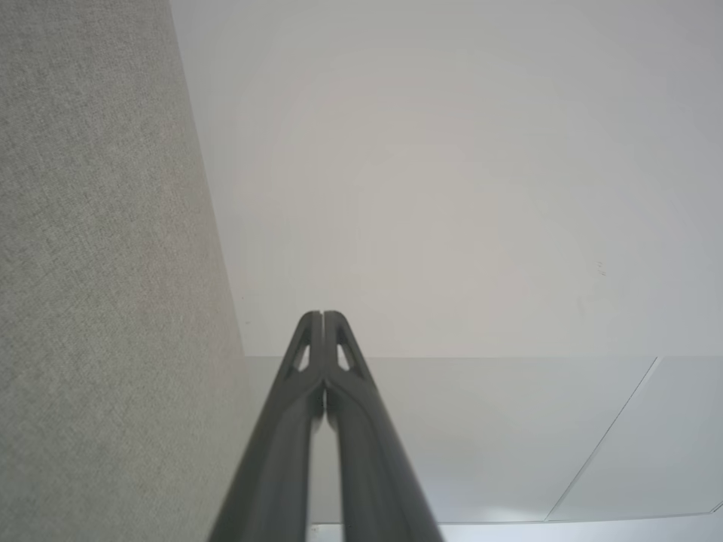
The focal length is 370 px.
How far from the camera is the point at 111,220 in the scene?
19.5cm

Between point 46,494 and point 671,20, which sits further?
point 671,20

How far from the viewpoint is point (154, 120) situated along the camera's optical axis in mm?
248

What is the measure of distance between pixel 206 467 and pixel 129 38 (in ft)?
1.183

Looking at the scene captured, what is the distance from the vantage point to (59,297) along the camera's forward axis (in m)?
0.156

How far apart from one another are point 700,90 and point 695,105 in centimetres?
1.6

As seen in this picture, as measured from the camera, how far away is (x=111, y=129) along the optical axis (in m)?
0.195

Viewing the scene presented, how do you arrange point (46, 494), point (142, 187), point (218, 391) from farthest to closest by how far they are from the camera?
point (218, 391)
point (142, 187)
point (46, 494)

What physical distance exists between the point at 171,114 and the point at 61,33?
0.121 metres

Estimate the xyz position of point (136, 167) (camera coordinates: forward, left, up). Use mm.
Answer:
(221, 144, 67)

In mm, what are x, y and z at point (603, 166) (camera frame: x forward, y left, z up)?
(501, -317, 138)

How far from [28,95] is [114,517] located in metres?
0.228

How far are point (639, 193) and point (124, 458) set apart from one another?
0.641 metres

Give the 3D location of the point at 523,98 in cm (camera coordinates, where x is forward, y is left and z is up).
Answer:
(47.0, -20.3, 21.8)

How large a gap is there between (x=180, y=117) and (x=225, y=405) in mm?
302

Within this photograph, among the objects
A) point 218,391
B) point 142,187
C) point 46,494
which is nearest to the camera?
point 46,494

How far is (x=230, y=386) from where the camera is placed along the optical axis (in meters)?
0.423

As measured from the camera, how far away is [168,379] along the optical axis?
262 mm

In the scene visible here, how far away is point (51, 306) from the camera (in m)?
0.152

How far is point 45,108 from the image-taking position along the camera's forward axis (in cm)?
14.7

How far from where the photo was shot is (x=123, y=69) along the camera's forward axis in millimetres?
207

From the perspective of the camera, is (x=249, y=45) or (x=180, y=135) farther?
(x=249, y=45)

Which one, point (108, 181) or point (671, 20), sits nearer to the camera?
point (108, 181)
